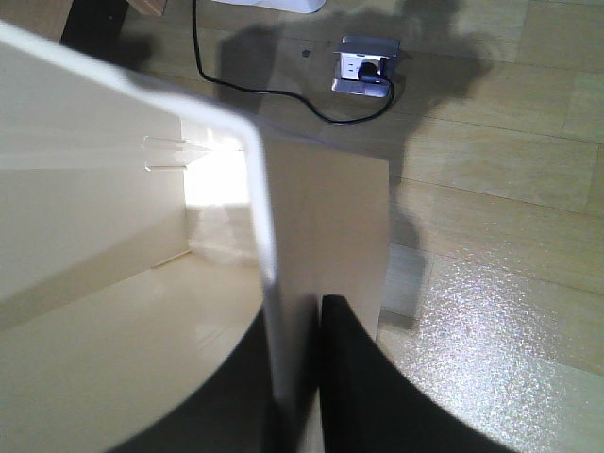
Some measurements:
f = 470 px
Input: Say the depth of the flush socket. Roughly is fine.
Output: Approximately 89 centimetres.
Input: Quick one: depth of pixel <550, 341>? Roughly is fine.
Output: Approximately 77 centimetres.
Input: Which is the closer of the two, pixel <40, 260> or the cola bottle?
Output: Not in frame.
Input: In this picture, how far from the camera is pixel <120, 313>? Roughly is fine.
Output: Approximately 41 centimetres.
